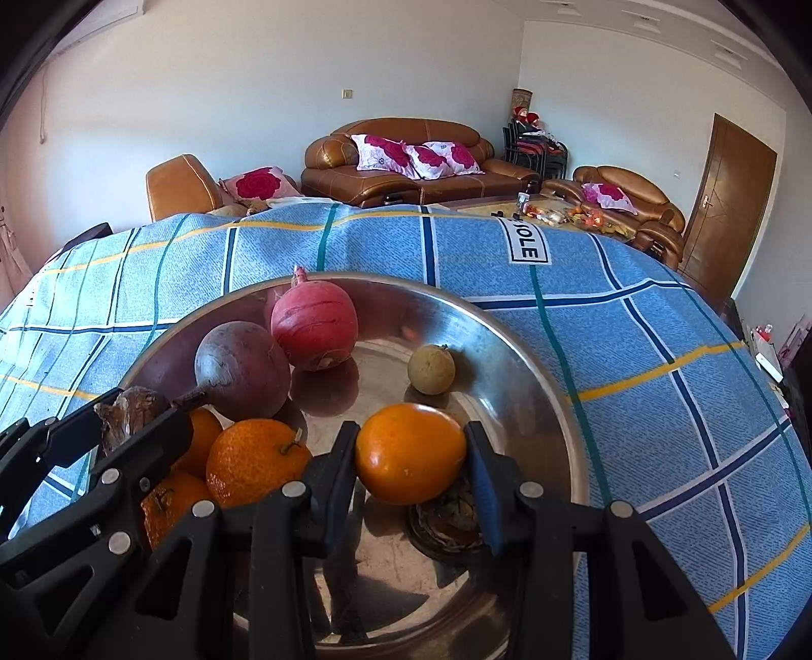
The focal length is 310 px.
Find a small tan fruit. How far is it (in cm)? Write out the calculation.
Location: (431, 369)
Opposite edges: (431, 344), (431, 395)
Size in the image = 395 - 344 = 51 px
True size ≈ 2.8 cm
Depth = focal length · true size / size in the image = 310 · 2.8 / 51 = 17.0 cm
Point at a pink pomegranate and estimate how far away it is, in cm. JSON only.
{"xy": [313, 324], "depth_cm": 15.6}
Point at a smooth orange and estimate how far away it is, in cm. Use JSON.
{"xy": [409, 460], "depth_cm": 9.2}
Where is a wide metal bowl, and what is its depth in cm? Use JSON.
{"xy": [512, 350], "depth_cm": 15.8}
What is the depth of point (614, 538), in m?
0.05
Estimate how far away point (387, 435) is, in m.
0.10
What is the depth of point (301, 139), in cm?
199.1
